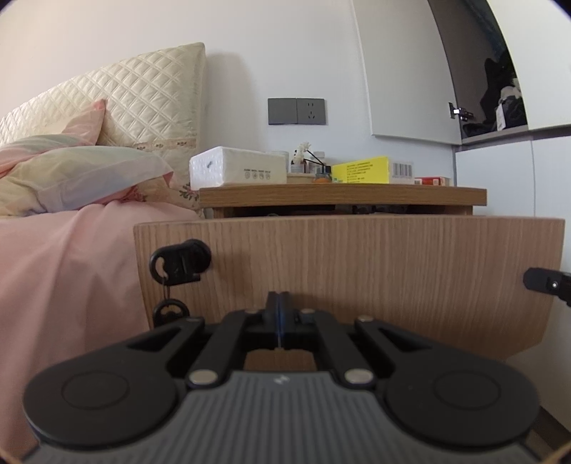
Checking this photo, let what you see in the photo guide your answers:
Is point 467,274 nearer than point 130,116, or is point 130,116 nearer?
point 467,274

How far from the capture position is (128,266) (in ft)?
0.86

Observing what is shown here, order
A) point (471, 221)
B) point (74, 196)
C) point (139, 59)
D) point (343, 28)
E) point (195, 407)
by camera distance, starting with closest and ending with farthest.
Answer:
point (195, 407), point (471, 221), point (74, 196), point (139, 59), point (343, 28)

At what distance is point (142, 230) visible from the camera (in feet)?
0.53

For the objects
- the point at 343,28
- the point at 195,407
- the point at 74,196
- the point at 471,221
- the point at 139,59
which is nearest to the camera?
the point at 195,407

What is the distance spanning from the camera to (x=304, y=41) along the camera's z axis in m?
0.70

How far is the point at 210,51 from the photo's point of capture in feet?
2.27

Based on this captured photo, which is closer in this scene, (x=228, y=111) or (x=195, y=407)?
(x=195, y=407)

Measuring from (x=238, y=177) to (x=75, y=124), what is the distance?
56.0 centimetres

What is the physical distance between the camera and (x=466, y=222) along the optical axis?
0.16m

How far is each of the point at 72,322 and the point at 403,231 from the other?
26.2 centimetres

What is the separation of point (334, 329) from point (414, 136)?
0.86 meters

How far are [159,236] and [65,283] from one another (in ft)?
0.34

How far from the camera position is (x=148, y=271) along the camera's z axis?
16.6 cm

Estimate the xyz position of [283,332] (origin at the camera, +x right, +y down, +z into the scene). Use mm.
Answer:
(0, 37, 98)

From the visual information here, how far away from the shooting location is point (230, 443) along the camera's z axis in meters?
0.04

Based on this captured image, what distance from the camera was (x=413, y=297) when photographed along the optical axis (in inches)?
6.45

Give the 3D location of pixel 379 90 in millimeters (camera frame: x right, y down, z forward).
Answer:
(309, -475, 721)

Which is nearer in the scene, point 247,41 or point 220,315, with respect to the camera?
point 220,315

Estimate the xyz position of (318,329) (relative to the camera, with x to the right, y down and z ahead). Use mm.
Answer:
(12, 33, 90)

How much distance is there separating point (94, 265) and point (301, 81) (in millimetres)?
775

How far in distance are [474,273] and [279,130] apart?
70.6 cm

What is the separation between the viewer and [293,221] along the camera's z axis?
15.9 centimetres
